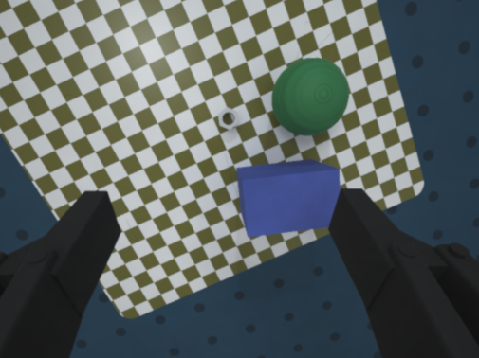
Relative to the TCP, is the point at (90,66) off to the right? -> No.
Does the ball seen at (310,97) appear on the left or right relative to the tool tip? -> Right.
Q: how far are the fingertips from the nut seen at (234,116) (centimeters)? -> 16.5 centimeters.
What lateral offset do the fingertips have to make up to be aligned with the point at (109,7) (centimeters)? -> Left 10.4 centimeters.
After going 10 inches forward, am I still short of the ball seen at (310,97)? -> No.
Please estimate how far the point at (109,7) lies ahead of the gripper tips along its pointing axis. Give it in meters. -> 0.207 meters.
